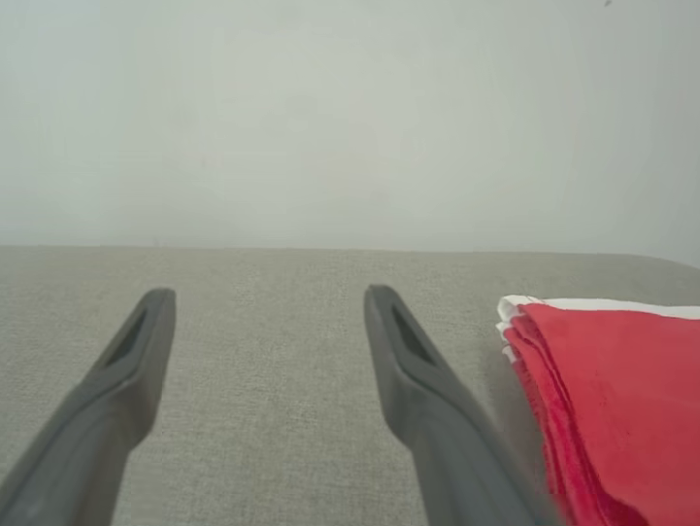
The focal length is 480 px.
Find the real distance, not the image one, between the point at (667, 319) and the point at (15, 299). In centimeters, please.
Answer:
Roughly 43.5 centimeters.
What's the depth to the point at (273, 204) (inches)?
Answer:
Roughly 22.7 inches.
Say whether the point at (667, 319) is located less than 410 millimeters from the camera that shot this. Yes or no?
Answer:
Yes.
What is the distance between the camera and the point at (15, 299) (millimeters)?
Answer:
Roughly 342 millimeters.
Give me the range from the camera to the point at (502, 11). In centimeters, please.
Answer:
Roughly 48.7 centimeters.
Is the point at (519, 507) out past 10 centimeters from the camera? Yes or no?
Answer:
No.
